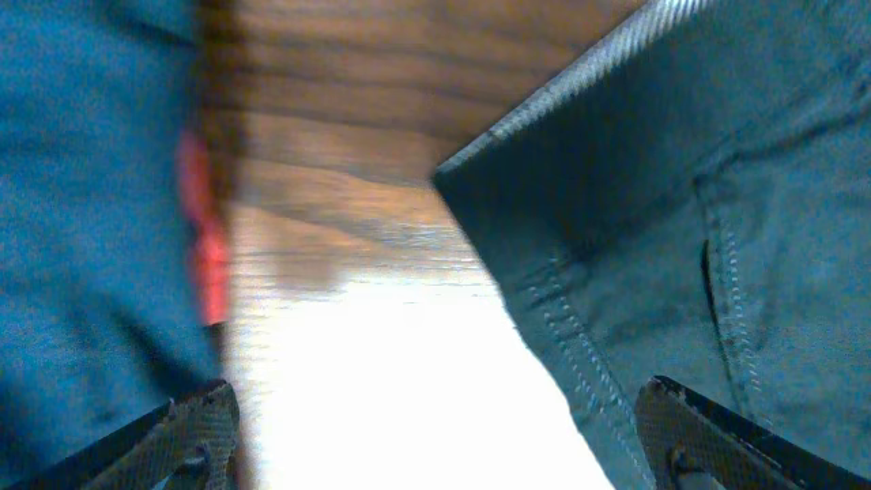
- pointing line of jaws within 4.6 cm of the waistband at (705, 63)
(1) Yes (2) No
- (2) No
- Align with the navy garment at (106, 351): left or right?
(1) right (2) left
- (2) left
- Along the approach axis only, how far from the fingertips to the waistband?
(1) 14 cm (2) 7 cm
- (2) 7 cm
- After a 6.3 cm push forward along its pointing axis, is the end effector still shy of the navy garment at (106, 351)?
(1) No (2) Yes
- (1) No
